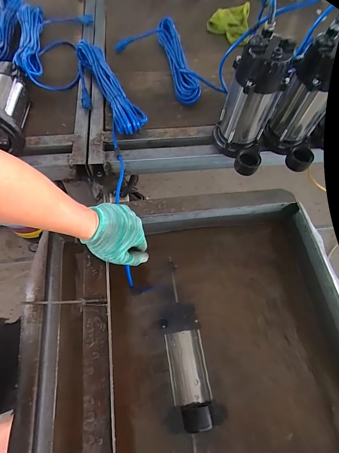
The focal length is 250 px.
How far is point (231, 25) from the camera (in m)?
0.868
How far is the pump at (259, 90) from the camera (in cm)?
53.6
